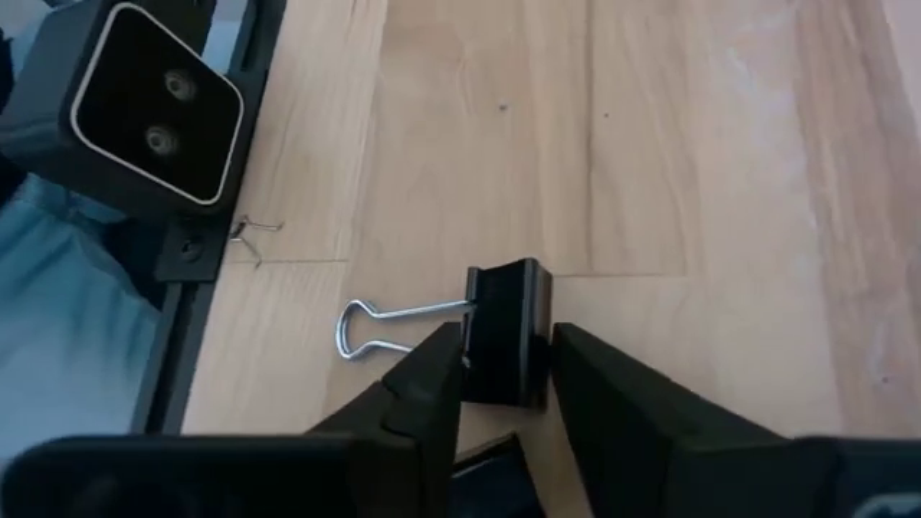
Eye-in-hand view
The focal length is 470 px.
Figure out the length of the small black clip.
30 mm.
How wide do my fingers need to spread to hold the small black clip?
19 mm.
